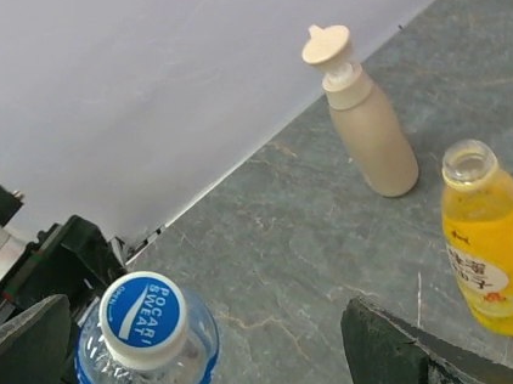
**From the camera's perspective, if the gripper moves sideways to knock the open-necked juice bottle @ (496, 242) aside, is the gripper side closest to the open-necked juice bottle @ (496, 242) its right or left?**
Right

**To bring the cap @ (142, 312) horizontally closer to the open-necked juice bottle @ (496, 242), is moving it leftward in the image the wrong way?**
Yes

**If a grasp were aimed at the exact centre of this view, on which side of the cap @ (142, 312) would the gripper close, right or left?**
Right

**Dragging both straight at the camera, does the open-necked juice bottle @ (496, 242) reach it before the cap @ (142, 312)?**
No

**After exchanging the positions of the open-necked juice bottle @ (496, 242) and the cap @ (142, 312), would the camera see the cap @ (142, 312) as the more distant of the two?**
Yes

